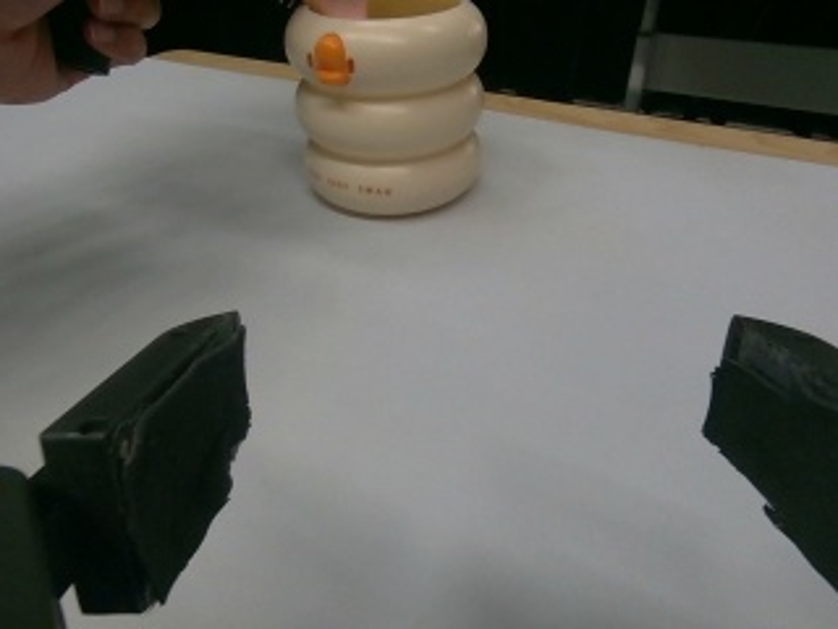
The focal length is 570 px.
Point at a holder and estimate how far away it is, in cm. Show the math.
Position in the image: (391, 111)
Opposite edges: (297, 108), (480, 108)
Apparent size = 480 − 297 = 183 px
Actual size ≈ 9.4 cm
Depth = focal length × actual size ÷ apparent size = 570 × 9.4 ÷ 183 = 29.3 cm
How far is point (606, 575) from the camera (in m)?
0.158
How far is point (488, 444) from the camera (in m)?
0.194
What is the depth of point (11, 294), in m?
0.267
